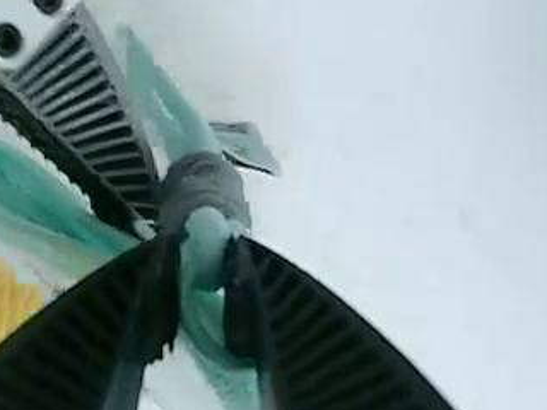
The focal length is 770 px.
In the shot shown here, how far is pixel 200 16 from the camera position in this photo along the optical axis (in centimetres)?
36.7

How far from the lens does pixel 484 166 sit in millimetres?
451

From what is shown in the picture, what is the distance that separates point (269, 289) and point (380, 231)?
0.999 feet

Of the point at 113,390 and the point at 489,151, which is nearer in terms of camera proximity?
the point at 113,390

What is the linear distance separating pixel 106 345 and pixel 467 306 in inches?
14.91

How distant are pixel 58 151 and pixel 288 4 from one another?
0.886 feet

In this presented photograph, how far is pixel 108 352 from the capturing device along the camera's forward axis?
102 millimetres

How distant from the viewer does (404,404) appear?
10.2cm

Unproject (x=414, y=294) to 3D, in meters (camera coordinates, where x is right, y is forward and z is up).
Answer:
(0.079, 0.436, -0.050)

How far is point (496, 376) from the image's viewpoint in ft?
1.543

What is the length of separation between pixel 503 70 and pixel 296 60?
5.45 inches

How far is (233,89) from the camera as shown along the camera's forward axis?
0.375 m

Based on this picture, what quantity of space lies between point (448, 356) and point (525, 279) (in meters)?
0.070

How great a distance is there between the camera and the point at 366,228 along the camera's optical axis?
1.372ft

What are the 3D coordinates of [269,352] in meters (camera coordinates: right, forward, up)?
(-0.001, 0.112, -0.021)

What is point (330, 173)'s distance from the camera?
1.328 feet

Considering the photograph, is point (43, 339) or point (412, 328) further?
point (412, 328)

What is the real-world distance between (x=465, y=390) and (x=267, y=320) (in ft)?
1.220

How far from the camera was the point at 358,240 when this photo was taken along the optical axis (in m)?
0.416

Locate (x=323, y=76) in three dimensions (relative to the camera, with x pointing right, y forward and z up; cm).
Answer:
(2.6, 39.9, 6.7)

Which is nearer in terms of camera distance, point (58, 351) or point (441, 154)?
point (58, 351)
